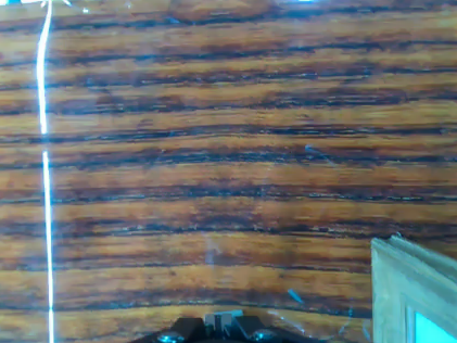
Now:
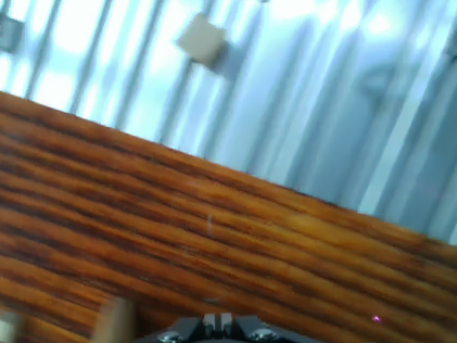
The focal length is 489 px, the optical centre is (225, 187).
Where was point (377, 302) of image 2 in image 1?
out of view
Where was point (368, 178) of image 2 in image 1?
out of view
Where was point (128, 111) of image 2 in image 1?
out of view
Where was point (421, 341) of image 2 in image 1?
out of view
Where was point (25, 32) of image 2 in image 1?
out of view
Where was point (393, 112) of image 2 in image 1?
out of view
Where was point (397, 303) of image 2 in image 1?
out of view
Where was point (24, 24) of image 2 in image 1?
out of view
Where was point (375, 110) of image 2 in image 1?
out of view
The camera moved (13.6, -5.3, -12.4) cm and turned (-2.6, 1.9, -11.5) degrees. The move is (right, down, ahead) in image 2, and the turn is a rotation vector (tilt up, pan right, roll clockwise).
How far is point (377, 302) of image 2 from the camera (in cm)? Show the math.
Match in image 1: out of view, so can't triangulate
Estimated depth: about 41.6 cm
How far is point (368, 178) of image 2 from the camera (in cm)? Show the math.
Match in image 1: out of view, so can't triangulate
Estimated depth: about 40.4 cm
